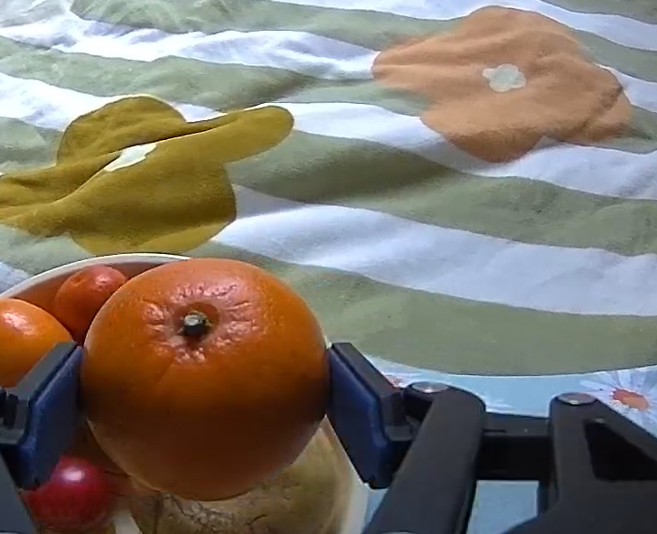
1. farther from camera: the surface at (530, 193) than the surface at (53, 30)?
Nope
2. Would the surface at (370, 449) be farther from the viewpoint than the surface at (342, 19)?
Nope
3. Which one's nearer, the surface at (520, 433) or the surface at (81, 117)?
The surface at (520, 433)
4. Compute the depth of the surface at (300, 173) in camera coordinates.
613 mm
5. Compute the norm of the vector from the surface at (370, 449) to the surface at (300, 173).
524 mm
6. Quick check: how far is the surface at (520, 433) from the surface at (81, 117)?
705 mm
